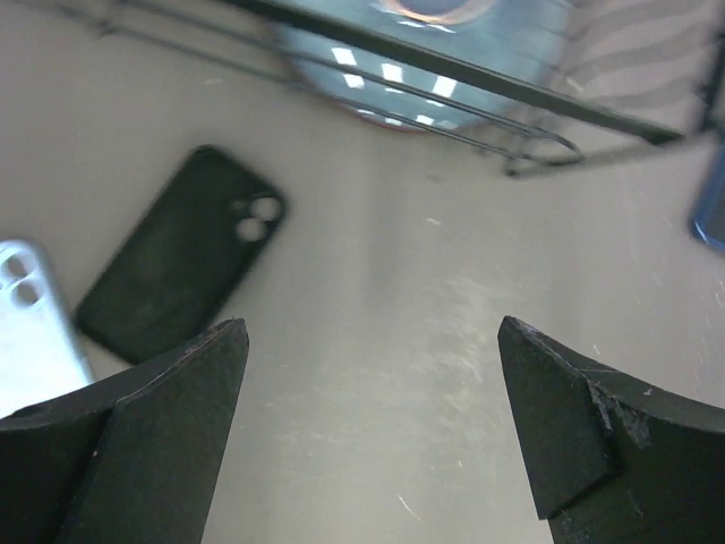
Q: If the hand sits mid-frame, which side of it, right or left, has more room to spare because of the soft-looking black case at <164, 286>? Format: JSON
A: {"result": "right"}
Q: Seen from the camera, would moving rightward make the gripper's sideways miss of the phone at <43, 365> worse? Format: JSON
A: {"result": "yes"}
